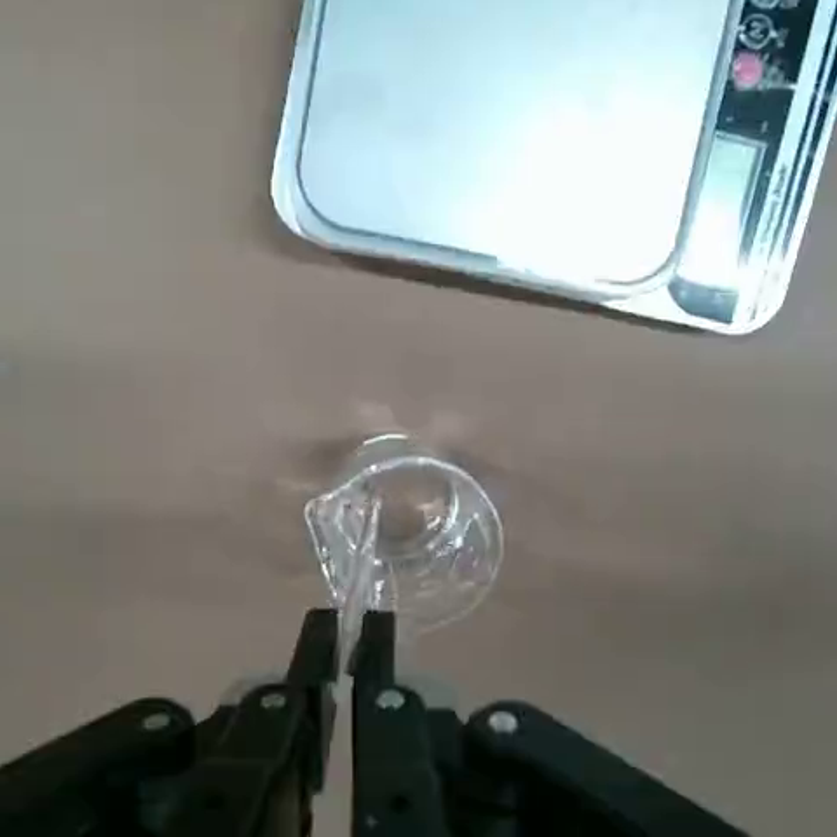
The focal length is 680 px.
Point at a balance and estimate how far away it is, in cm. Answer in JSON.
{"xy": [508, 140], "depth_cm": 23.4}
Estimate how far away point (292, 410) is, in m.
0.279
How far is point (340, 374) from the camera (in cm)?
27.8
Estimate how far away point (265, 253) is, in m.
0.269
